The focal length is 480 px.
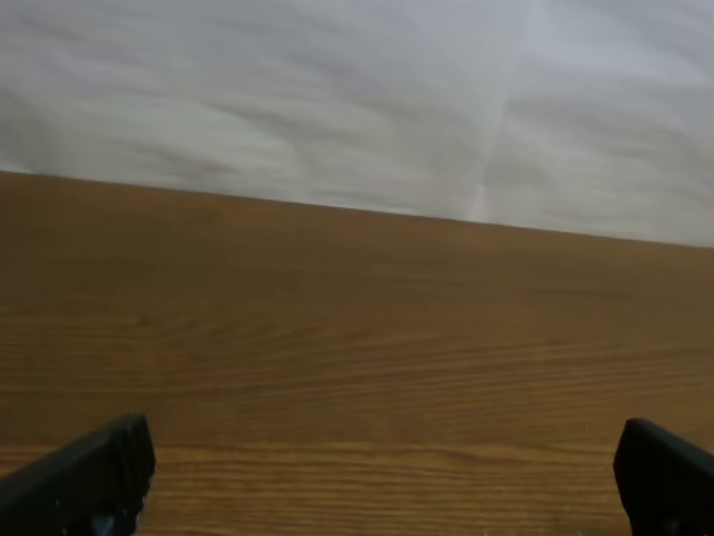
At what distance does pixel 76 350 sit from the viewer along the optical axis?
348mm

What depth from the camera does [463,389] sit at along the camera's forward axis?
1.229ft

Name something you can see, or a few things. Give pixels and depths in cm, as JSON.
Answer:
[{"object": "pale white wall", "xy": [357, 90], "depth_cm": 57.1}]

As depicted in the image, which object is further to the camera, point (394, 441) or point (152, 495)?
point (394, 441)

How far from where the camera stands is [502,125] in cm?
60.8

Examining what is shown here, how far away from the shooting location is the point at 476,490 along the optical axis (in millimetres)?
295

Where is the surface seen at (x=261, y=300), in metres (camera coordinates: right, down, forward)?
(-0.085, 0.029, 0.436)

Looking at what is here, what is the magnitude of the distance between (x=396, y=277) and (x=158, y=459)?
0.29 meters

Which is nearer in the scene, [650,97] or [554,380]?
[554,380]

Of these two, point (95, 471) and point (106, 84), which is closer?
point (95, 471)

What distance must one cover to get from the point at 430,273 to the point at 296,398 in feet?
0.78

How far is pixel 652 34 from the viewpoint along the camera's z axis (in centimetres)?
56.4

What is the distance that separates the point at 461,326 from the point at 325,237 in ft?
0.65

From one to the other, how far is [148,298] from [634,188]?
64.6cm

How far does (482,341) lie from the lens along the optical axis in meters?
0.43

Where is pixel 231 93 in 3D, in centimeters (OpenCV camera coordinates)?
(-14.4, -20.1, 56.1)

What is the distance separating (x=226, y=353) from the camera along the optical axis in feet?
1.21

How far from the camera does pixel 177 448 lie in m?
0.29
